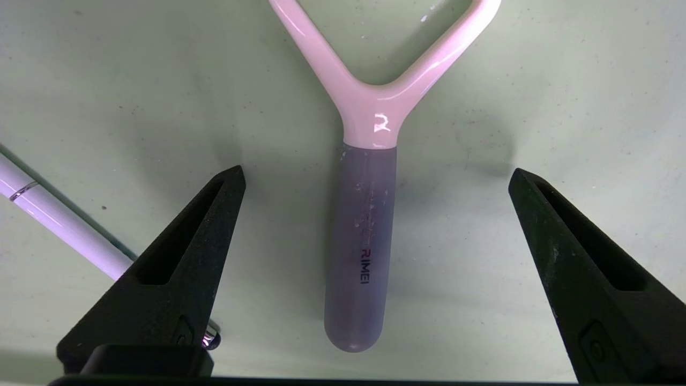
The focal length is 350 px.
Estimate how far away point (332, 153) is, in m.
0.134
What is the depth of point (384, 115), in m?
0.117
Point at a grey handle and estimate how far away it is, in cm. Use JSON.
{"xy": [365, 197], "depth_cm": 12.6}
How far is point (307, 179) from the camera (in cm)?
13.8
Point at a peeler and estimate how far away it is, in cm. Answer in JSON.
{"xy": [375, 106], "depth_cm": 11.6}
